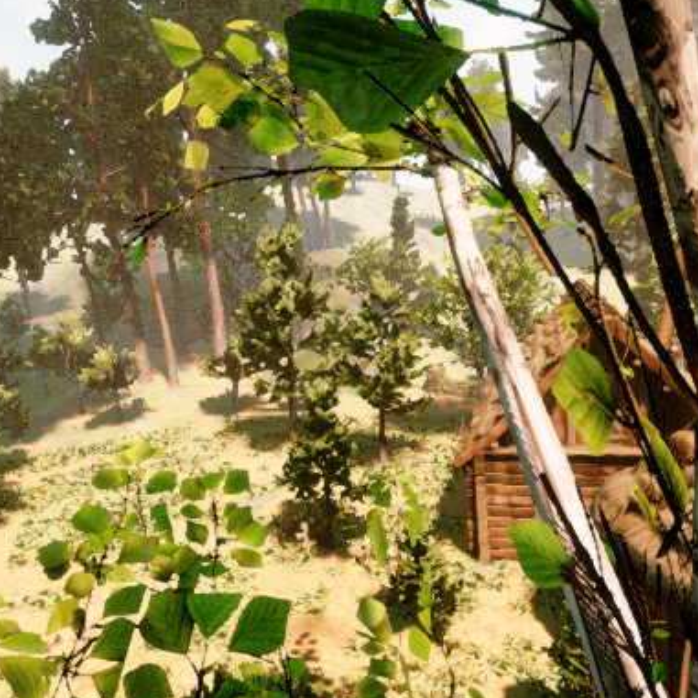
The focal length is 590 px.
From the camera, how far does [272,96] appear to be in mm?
4000

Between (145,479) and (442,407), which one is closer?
(145,479)

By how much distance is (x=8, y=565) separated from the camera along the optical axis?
72.5 feet

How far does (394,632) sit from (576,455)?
743 cm

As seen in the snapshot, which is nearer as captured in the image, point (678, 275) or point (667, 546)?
point (678, 275)

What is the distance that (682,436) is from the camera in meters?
12.8

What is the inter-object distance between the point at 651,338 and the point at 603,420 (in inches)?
6.3

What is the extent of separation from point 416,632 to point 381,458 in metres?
23.7

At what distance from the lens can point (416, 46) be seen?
3.13ft

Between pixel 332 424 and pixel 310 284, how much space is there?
1072 cm

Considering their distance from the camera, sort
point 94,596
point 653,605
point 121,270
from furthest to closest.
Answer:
point 121,270 > point 94,596 > point 653,605

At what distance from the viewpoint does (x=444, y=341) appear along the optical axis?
3362cm

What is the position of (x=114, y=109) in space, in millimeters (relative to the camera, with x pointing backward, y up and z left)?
(-45732, 18599, 18048)

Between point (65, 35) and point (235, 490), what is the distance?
5592 centimetres

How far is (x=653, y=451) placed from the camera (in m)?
1.32

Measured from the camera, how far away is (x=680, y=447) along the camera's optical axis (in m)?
12.6

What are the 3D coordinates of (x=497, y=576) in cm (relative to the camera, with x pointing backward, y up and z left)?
(-1829, -709, -467)

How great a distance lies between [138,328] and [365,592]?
36.3 metres

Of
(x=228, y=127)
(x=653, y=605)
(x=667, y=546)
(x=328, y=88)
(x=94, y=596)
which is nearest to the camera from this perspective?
(x=328, y=88)

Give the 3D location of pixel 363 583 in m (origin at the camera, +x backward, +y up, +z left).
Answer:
(-19.07, -7.56, -0.51)

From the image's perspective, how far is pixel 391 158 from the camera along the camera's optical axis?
3616 mm

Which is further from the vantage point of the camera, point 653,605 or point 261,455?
point 261,455

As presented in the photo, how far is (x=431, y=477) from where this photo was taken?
26515 millimetres
